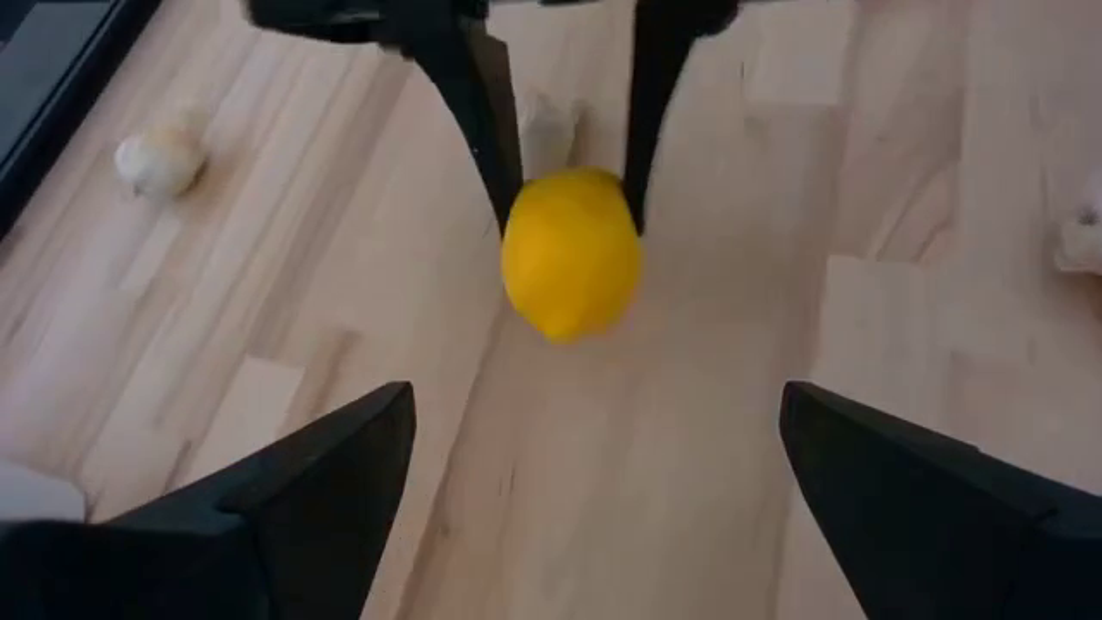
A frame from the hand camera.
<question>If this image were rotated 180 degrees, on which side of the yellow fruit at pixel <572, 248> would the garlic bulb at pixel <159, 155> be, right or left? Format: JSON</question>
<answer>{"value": "right"}</answer>
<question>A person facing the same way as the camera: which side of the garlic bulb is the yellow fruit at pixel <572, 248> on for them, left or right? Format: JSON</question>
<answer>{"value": "right"}</answer>
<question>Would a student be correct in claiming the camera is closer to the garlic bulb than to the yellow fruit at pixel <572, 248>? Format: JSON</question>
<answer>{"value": "no"}</answer>
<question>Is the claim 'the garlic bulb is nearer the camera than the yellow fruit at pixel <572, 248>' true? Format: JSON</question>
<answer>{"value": "no"}</answer>
